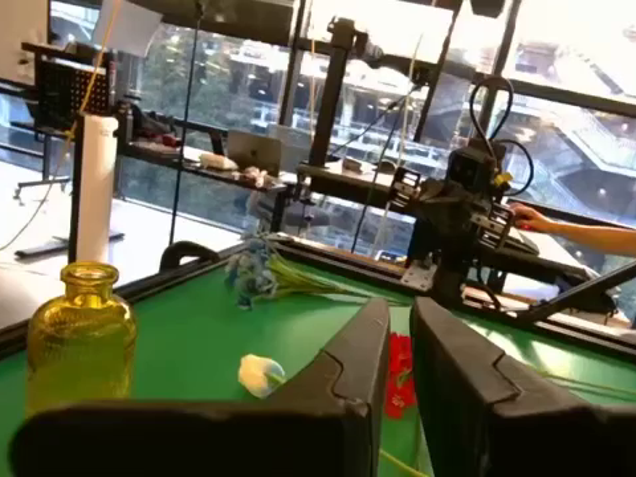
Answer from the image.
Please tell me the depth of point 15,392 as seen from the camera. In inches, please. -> 14.2 in
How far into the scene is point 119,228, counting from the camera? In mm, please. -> 3397 mm
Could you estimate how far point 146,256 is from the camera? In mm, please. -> 3001 mm
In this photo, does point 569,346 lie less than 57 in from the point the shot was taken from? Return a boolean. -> True
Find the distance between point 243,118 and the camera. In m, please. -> 3.688 m
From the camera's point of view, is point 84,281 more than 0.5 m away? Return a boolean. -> False
